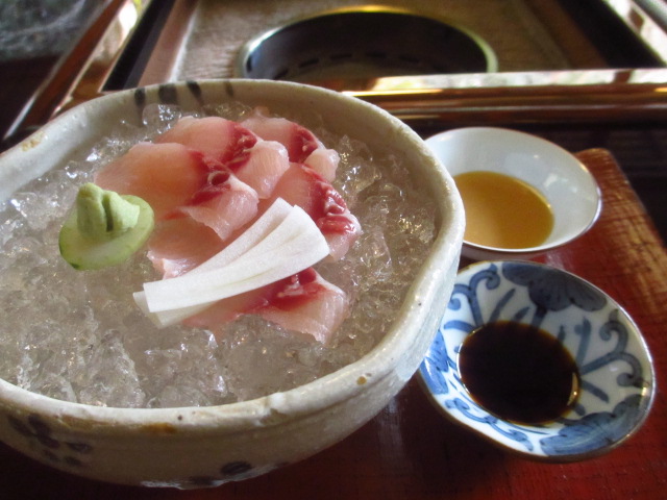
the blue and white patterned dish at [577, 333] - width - 9.2 cm
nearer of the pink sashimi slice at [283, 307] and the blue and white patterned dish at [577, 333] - the pink sashimi slice
